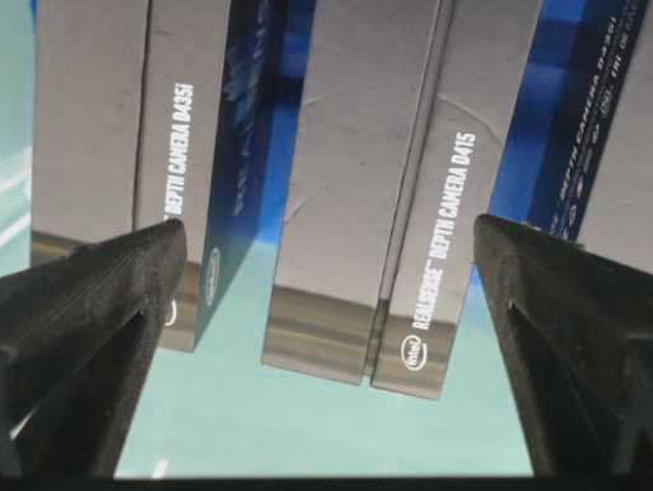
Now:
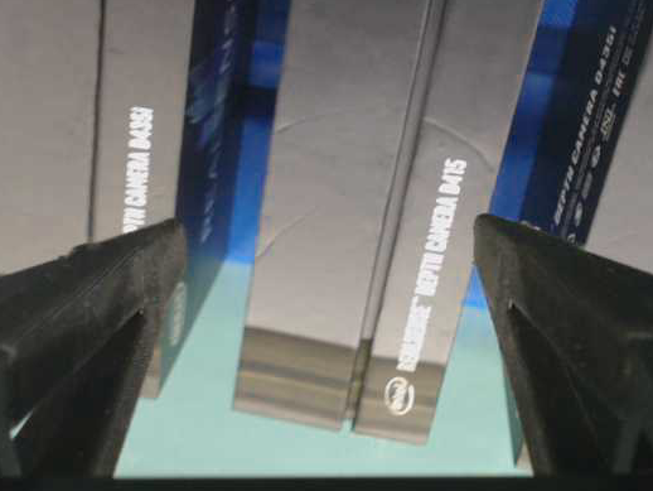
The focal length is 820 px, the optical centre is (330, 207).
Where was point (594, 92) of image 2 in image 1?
[596, 77]
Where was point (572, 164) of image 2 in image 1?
[577, 144]
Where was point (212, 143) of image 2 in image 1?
[245, 123]
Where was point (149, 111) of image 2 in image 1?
[190, 87]
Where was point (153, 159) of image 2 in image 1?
[192, 131]
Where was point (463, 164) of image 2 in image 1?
[472, 137]
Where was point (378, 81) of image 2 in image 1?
[396, 60]
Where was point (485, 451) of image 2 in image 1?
[500, 428]
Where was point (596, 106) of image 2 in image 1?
[598, 89]
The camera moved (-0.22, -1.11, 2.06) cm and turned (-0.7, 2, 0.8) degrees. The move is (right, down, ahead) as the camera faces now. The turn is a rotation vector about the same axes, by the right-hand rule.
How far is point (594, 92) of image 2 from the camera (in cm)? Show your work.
Same point in image 1: (596, 77)
Lens distortion: small
With the camera's turn undone = (596, 77) rotated by (0.7, -2, -0.8) degrees = (563, 65)
Shift in x = 563 - 594 = -31 px
Pixels from centre = 563 - 330 = 233 px
Depth = (focal length × move right - pixels from centre × move ahead) / shift = (820 × (-0.22) - 233 × 2.06) / (-31) = (-180.4 - 479.98) / (-31) = -660.38 / (-31) = 21.3 cm
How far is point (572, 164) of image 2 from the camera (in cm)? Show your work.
Same point in image 1: (577, 144)
Lens distortion: small
With the camera's turn undone = (577, 144) rotated by (0.7, -2, -0.8) degrees = (545, 131)
Shift in y = 131 - 164 = -33 px
Pixels from centre = 131 - 207 = -76 px
Depth = (focal length × move down - pixels from centre × move ahead) / shift = (820 × (-1.11) - (-76) × 2.06) / (-33) = (-910.2 - (-156.56)) / (-33) = -753.64 / (-33) = 22.8 cm
